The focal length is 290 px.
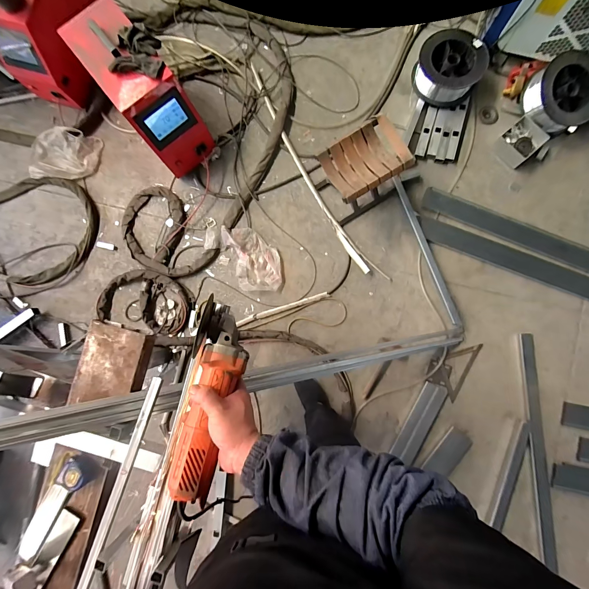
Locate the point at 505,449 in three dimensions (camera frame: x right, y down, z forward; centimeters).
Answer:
(89.9, 66.2, 122.8)

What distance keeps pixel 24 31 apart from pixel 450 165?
6.341ft

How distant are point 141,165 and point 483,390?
6.304 ft

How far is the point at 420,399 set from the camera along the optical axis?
125.9 cm

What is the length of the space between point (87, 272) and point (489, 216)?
1922 millimetres

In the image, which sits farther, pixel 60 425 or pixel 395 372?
pixel 395 372

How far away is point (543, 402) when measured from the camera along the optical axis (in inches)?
48.58

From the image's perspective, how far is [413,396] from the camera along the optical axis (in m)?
1.271

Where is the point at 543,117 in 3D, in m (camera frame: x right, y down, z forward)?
(1.090, -0.775, 1.261)

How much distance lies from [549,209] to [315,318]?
1163mm

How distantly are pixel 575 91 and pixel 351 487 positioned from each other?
1820 mm

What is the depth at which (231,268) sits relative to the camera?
1369 millimetres

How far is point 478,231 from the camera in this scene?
1354mm

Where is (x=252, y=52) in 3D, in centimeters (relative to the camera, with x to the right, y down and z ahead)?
(-20.8, -120.3, 143.3)

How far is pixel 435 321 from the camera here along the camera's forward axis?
1.288 metres

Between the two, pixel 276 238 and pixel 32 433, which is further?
pixel 276 238

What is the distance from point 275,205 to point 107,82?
2.588ft

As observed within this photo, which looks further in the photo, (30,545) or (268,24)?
(268,24)

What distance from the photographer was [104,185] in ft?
4.709

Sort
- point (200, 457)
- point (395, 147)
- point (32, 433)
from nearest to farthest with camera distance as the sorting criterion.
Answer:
point (200, 457) → point (32, 433) → point (395, 147)

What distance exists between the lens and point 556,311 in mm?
1275

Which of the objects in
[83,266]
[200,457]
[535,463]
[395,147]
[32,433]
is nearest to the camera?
[200,457]

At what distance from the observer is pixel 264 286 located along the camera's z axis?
4.407 feet
